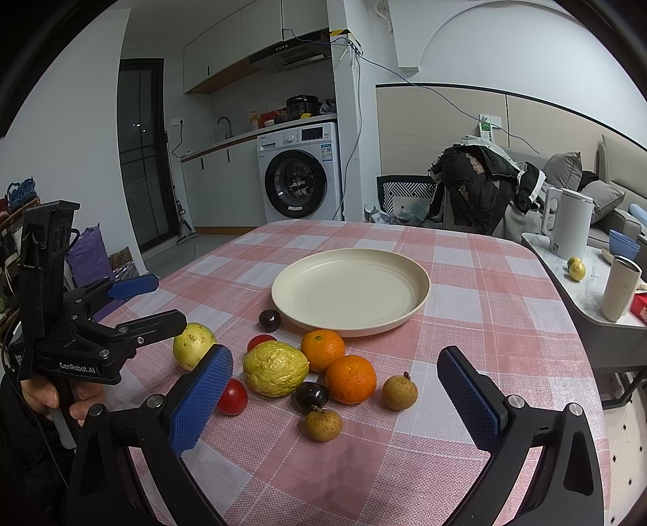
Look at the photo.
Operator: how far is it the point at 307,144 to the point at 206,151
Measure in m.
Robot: ~1.32 metres.
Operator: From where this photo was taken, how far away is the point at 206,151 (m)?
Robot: ~2.12 metres.
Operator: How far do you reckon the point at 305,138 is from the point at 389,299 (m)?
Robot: ~1.73 metres.
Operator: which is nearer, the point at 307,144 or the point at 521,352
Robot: The point at 521,352.
